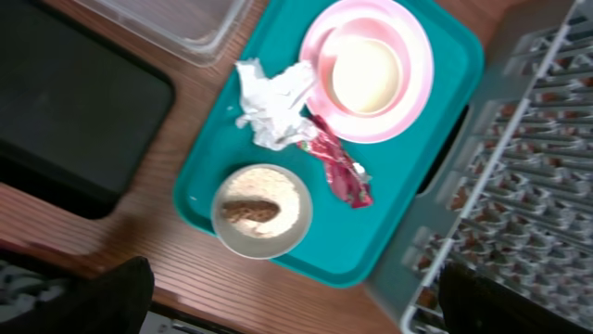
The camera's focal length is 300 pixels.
[request] Project the fingertip-to-crinkled red wrapper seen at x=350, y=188 vector onto the approach axis: how long is it?
[reply] Approximately 28 centimetres.
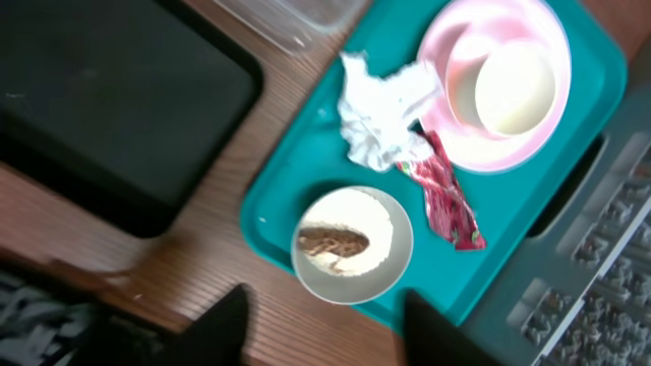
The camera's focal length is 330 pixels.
[request] Project the fingertip-to-pale grey round bowl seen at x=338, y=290 vector onto the approach axis: how long is it?
[reply] Approximately 18 centimetres.
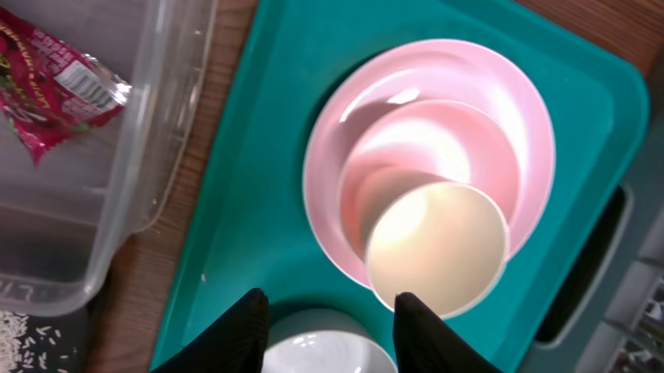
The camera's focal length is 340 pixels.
[request] Project the fingertip-to-big pale pink plate seen at x=434, y=68 vector onto the approach axis: how long is it?
[reply] Approximately 17 centimetres.
